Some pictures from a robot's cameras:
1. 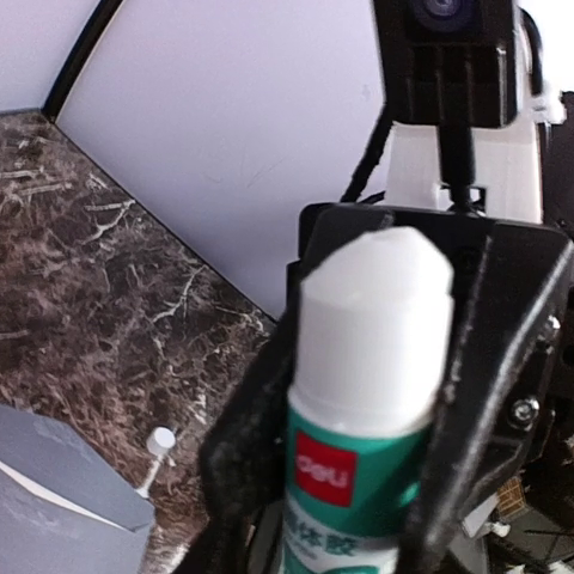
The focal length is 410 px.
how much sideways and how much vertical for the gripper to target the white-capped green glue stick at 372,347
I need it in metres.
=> 0.006 meters right and 0.061 meters up
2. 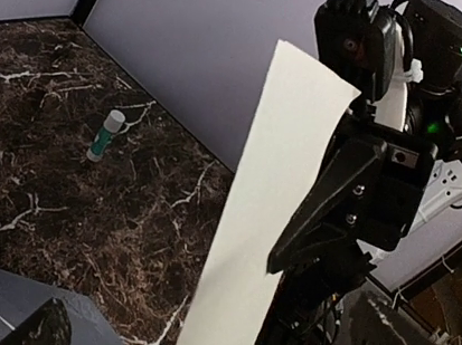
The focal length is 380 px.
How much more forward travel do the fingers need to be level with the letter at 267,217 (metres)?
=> 0.058 meters
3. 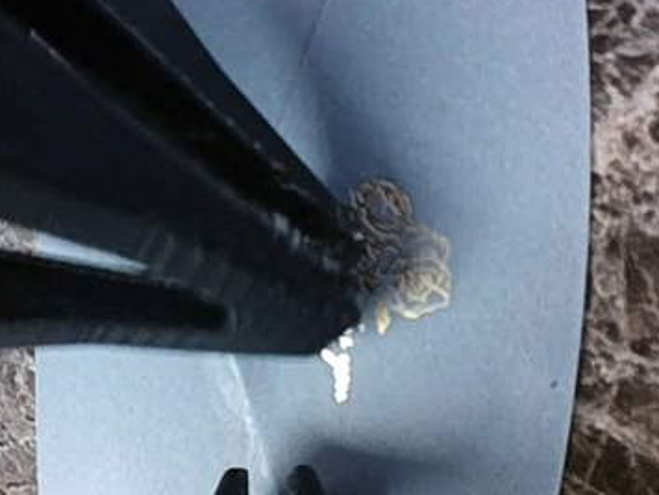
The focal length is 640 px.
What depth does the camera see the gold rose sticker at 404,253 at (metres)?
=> 0.093 meters
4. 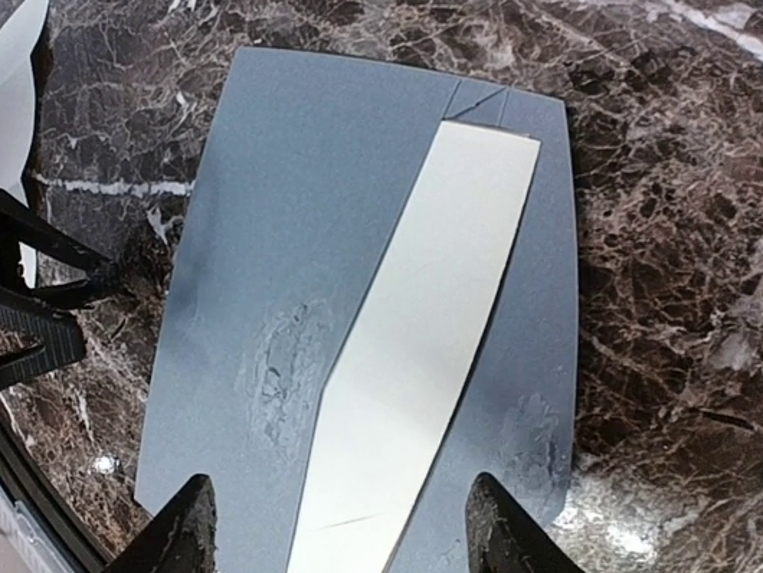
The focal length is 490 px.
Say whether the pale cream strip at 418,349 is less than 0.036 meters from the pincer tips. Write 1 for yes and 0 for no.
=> 0
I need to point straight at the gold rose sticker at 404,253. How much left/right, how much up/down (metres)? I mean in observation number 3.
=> 0.020 meters right and 0.036 meters up
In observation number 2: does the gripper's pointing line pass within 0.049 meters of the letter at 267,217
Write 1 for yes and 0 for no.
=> 1
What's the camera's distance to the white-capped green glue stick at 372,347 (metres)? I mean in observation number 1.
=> 0.048 meters
